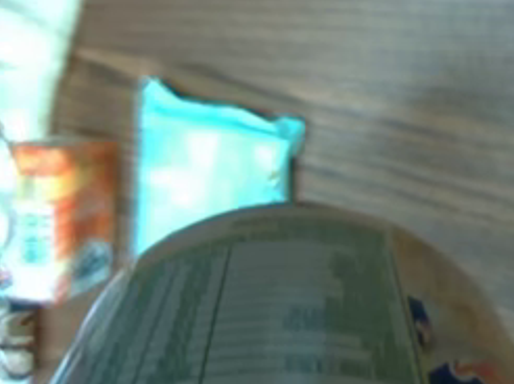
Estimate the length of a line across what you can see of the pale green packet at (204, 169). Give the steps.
Real span ≈ 7.3 cm
Opposite edges: (138, 166), (288, 173)
Span in the image = √((288 - 138)² + (173 - 166)²) = 150 px
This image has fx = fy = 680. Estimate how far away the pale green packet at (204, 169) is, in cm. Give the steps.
Depth = focal length · real span / span in the image = 680 · 7.3 / 150 = 33.1 cm
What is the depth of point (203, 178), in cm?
31.6
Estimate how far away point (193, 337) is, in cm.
7.5
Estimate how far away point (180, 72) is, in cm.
33.5
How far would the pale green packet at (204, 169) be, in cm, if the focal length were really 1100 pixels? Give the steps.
Depth = focal length · real span / span in the image = 1100 · 7.3 / 150 = 53.5 cm
